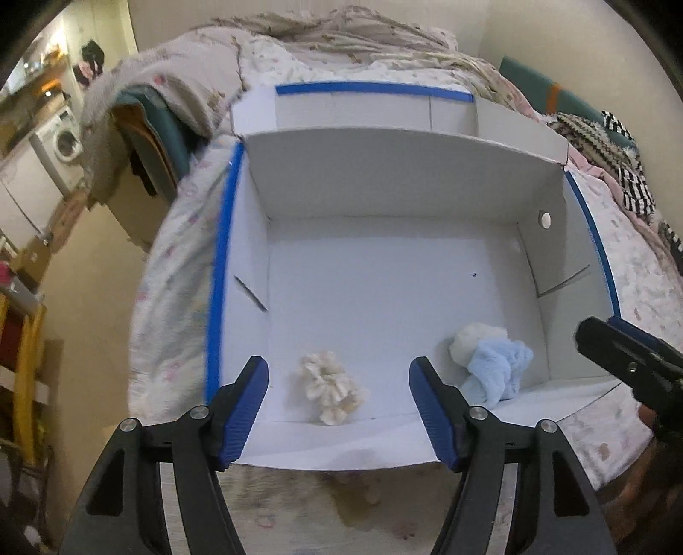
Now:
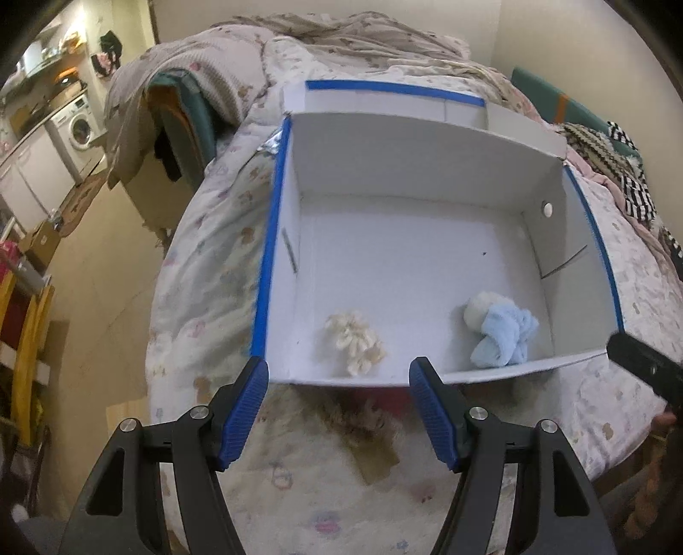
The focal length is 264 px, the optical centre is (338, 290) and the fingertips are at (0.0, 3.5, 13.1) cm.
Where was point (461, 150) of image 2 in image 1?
[446, 161]
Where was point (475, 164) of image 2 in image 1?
[464, 175]
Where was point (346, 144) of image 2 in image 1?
[311, 163]
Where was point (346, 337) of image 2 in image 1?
[318, 387]
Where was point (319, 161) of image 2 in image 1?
[283, 184]
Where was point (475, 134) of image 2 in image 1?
[464, 142]
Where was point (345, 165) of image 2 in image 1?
[313, 185]
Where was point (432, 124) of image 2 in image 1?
[414, 133]
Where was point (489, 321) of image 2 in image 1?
[477, 362]
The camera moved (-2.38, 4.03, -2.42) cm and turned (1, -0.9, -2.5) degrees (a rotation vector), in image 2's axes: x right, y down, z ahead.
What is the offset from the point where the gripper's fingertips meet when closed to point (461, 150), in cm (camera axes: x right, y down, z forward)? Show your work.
Match in image 1: (446, 161)
Lens distortion: too large to triangulate
Depth by eye ≈ 23.2 cm
Right of the camera ≈ 13.2 cm
Down from the camera ≈ -15.1 cm
Offset = (right, down, depth) - fingertips = (13.2, -15.1, 23.2) - (0.0, 3.5, 13.1) = (13.2, -18.6, 10.1) cm
Would the fingertips close on that exact spot? no
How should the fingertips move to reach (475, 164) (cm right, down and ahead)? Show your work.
Match in image 1: (464, 175)
Lens distortion: too large to triangulate
Depth by eye ≈ 24.7 cm
Right of the camera ≈ 15.7 cm
Down from the camera ≈ -14.5 cm
Offset = (right, down, depth) - fingertips = (15.7, -14.5, 24.7) - (0.0, 3.5, 13.1) = (15.7, -18.0, 11.6) cm
Would the fingertips close on that exact spot? no
